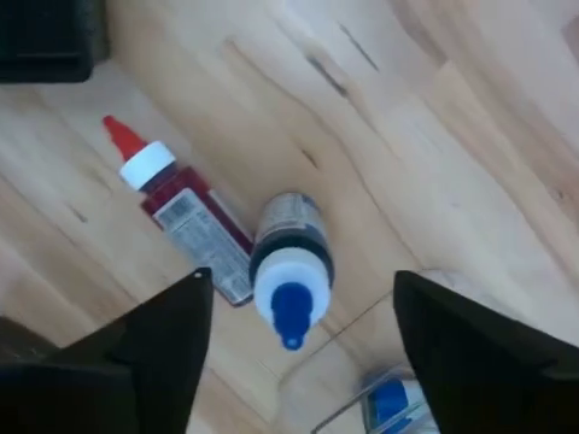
Depth-wise, of the point at [27, 135] and the upright blue-capped bottle located at [291, 271], the nearer is the upright blue-capped bottle located at [291, 271].
Of the pair the point at [303, 317] and the point at [36, 323], the one farther out is the point at [36, 323].
The scene depth at the point at [145, 139] is 0.218 m.
Seen from the camera, the point at [516, 159] lies at a depth of 0.222 m.
Taking depth into account, the upright blue-capped bottle located at [291, 271] and the point at [145, 139] are 0.131 m apart.
The direct distance between the point at [303, 317] and the point at [516, 159] works out to 0.165 m.
